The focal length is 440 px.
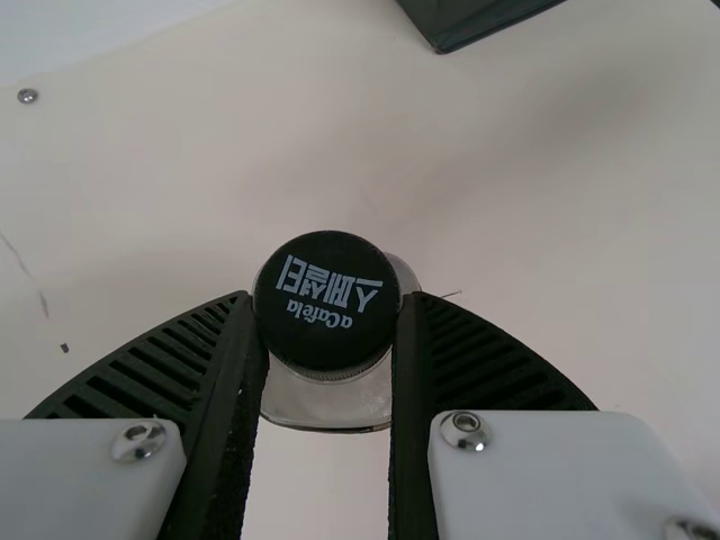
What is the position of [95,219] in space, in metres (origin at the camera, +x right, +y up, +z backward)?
(-0.191, 0.031, -0.314)

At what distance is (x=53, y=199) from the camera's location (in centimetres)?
31.7

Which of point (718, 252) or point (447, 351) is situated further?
point (718, 252)

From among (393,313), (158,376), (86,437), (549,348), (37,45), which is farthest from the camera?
(37,45)

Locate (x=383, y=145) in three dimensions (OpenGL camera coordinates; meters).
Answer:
(0.018, 0.093, -0.349)

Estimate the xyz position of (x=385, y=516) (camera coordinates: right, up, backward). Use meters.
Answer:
(0.015, -0.154, -0.265)

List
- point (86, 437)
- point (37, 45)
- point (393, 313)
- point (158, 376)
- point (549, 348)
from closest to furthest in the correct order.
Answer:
point (86, 437) < point (158, 376) < point (393, 313) < point (549, 348) < point (37, 45)

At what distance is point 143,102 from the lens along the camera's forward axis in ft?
1.140

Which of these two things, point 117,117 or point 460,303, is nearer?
point 460,303

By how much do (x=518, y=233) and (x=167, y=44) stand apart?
0.328 metres

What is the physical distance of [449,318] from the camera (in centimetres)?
11.1

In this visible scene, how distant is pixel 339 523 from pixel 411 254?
180mm

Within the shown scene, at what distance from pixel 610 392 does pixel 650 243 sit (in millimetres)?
123

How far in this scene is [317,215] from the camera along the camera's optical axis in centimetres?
32.6

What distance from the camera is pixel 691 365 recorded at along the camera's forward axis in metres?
0.306

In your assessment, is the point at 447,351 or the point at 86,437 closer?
the point at 86,437

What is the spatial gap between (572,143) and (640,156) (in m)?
0.059

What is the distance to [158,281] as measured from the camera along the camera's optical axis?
303 millimetres

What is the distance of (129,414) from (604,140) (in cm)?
40.0

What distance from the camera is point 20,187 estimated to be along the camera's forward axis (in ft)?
1.045

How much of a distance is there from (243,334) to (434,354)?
0.045 m

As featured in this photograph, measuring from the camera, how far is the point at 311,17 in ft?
1.270

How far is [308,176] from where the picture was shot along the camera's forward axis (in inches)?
13.24
